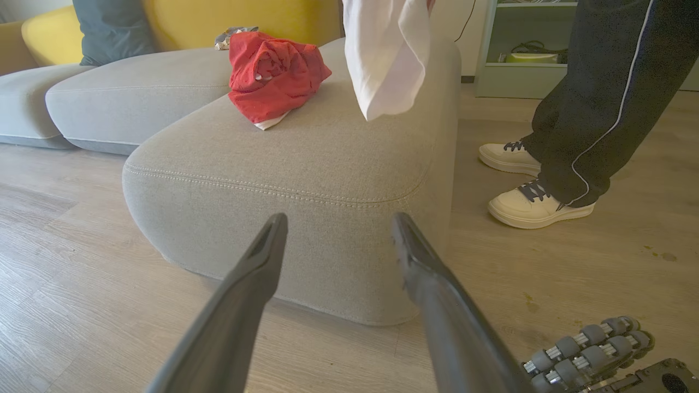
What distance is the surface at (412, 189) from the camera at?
That's 0.331 meters.
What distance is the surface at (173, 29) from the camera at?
That's 1.320 meters.
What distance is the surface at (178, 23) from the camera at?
That's 1.298 meters.
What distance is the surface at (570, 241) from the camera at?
That's 0.658 meters.
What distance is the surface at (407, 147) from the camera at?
That's 0.372 meters.
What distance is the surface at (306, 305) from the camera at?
That's 0.446 meters.
